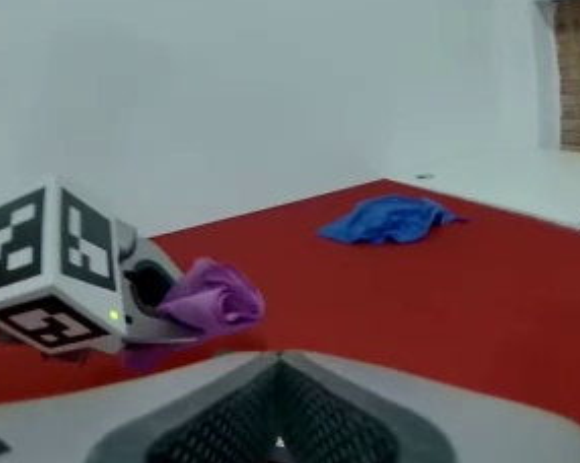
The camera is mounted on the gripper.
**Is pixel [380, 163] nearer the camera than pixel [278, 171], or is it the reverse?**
pixel [278, 171]

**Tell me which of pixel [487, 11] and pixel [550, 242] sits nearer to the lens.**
pixel [550, 242]

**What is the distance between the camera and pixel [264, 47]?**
around 75.3 cm

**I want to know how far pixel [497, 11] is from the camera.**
around 106.7 cm

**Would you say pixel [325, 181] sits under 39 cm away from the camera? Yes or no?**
no

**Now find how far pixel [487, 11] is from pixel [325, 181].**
around 113.4 cm

